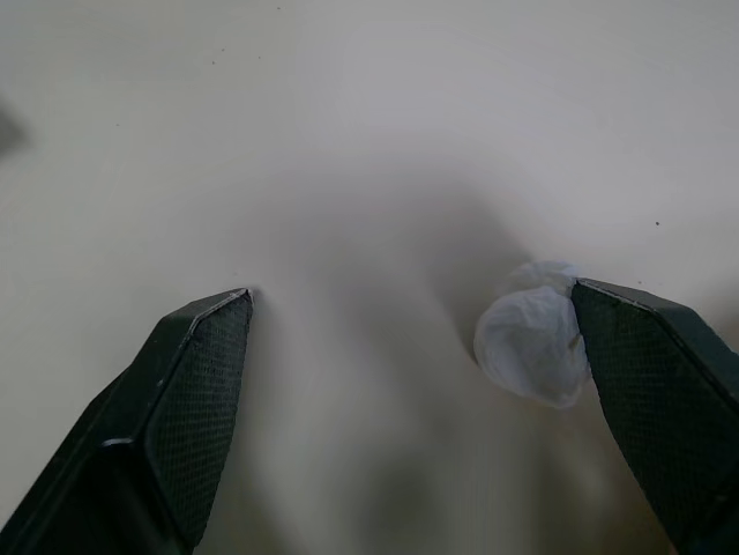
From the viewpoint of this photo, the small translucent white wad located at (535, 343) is 10 centimetres away.
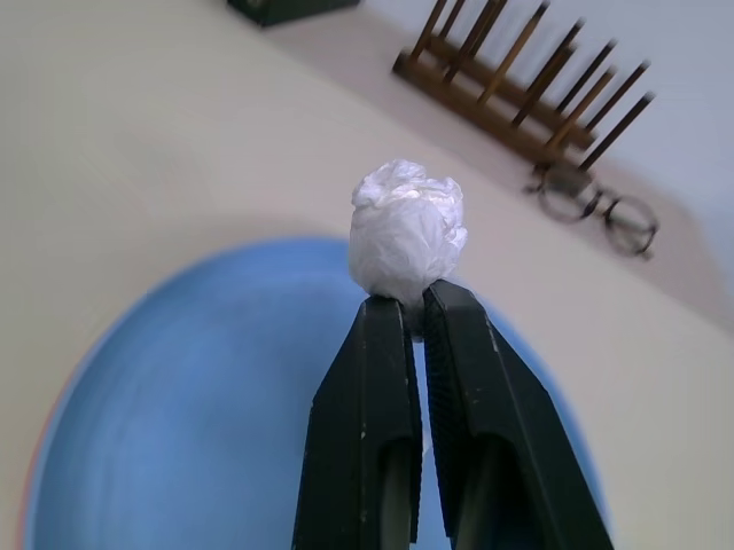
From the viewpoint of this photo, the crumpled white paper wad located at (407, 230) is 9 centimetres away.
